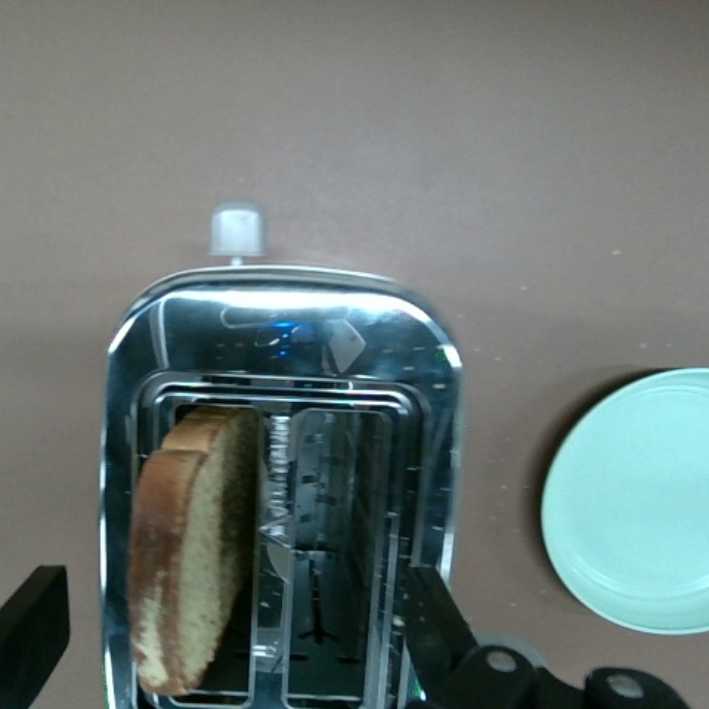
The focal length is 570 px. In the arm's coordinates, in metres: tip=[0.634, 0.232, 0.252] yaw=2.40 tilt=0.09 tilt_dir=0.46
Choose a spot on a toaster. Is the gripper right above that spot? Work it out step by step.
Toaster: pixel (284, 489)
Spot straight below the gripper: (255, 481)
Offset right in the image ≈ 0.012 m
Offset up in the image ≈ -0.004 m
Image right, in the arm's axes = (cos(yaw), sin(yaw)) = (cos(2.40), sin(2.40)) = (-0.737, 0.675)
Image up, in the arm's axes = (-sin(yaw), cos(yaw)) = (-0.675, -0.737)
Move = offset right × image right + offset up × image up = 0.012 × (-0.737, 0.675) + (-0.004) × (-0.675, -0.737) = (-0.006, 0.011) m
Target = tip + move = (0.634, 0.232) + (-0.006, 0.011) = (0.628, 0.243) m
Length of the move = √((-0.006)² + 0.011²) = 0.013 m
Lined up (within 0.02 m)? 0.013 < 0.02, so yes
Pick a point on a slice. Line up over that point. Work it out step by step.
Slice: pixel (194, 548)
Spot straight below the gripper: (255, 481)
Offset right in the image ≈ -0.020 m
Offset up in the image ≈ -0.013 m
Image right, in the arm's axes = (cos(yaw), sin(yaw)) = (cos(2.40), sin(2.40)) = (-0.737, 0.675)
Image up, in the arm's axes = (-sin(yaw), cos(yaw)) = (-0.675, -0.737)
Move = offset right × image right + offset up × image up = -0.020 × (-0.737, 0.675) + (-0.013) × (-0.675, -0.737) = (0.024, -0.004) m
Target = tip + move = (0.634, 0.232) + (0.024, -0.004) = (0.658, 0.228) m
Length of the move = √(0.024² + (-0.004)²) = 0.024 m
Lined up already (within 0.02 m)? 0.024 ≥ 0.02, so no
